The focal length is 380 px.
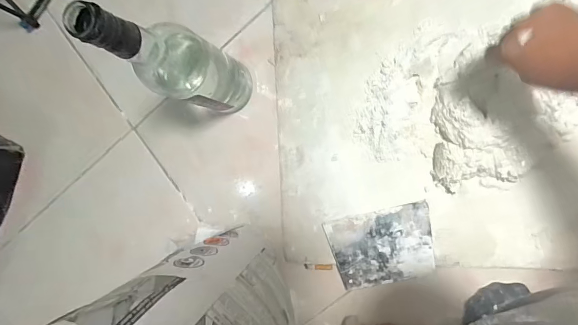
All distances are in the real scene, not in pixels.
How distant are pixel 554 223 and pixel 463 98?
194 mm

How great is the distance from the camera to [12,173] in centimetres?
66.1

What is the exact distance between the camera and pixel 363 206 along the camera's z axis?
52.3 cm

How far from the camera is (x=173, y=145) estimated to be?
602 mm

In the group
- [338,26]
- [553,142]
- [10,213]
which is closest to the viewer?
[553,142]

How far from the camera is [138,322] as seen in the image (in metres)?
0.318

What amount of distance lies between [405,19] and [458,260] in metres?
0.328

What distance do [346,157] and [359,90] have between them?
0.093 m

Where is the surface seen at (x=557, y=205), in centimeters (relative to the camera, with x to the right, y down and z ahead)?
(33.7, 5.3, 45.1)

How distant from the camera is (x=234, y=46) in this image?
22.42 inches

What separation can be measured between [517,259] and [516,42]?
0.283 meters

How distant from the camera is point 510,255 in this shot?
0.469 metres

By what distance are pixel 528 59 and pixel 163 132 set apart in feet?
1.634

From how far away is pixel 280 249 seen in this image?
551mm

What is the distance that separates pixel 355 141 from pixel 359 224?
11.5 centimetres

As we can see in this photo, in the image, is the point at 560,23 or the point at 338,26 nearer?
the point at 560,23

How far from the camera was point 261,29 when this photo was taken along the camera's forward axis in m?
0.560

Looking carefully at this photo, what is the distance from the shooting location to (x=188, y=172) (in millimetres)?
600

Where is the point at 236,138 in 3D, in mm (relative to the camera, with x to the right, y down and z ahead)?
(-76, -36, 576)

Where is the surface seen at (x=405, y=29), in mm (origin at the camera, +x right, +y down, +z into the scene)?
(156, -178, 497)

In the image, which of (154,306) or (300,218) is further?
(300,218)

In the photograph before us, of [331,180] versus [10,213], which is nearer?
[331,180]

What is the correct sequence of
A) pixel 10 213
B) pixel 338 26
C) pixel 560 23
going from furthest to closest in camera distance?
pixel 10 213 > pixel 338 26 > pixel 560 23
